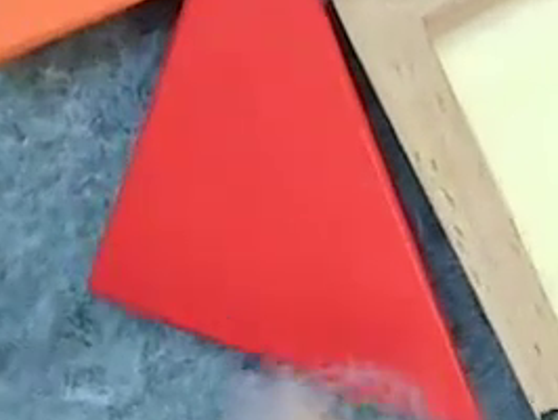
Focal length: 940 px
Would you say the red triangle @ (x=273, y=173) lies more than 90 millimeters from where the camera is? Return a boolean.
true

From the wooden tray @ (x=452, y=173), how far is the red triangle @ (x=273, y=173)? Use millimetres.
about 26 millimeters

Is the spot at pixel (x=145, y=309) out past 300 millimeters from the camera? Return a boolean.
false

